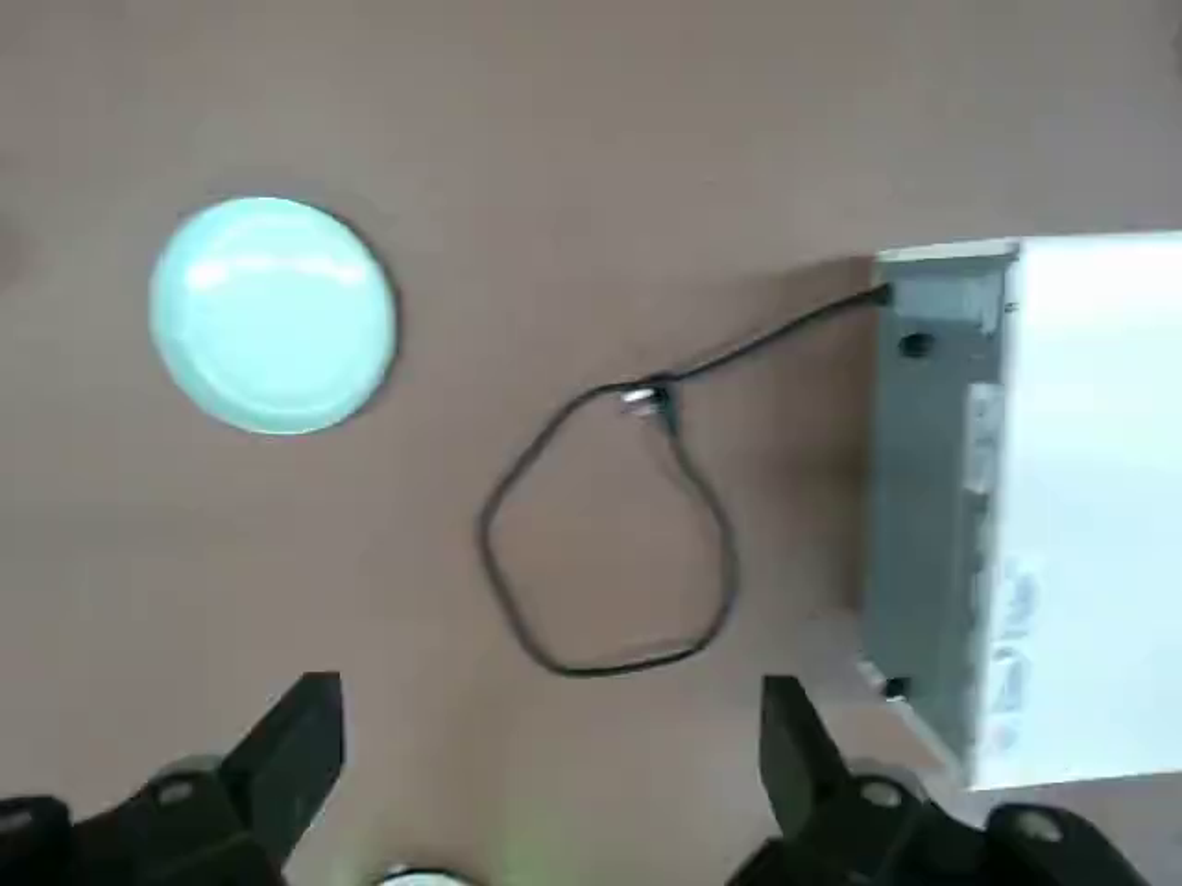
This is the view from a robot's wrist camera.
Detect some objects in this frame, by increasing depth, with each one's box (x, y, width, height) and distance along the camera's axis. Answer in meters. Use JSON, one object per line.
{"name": "white metal box", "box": [864, 233, 318, 555], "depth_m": 0.446}
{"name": "light turquoise round lid", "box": [150, 198, 247, 236], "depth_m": 0.568}
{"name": "black cable", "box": [476, 284, 414, 395], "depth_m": 0.603}

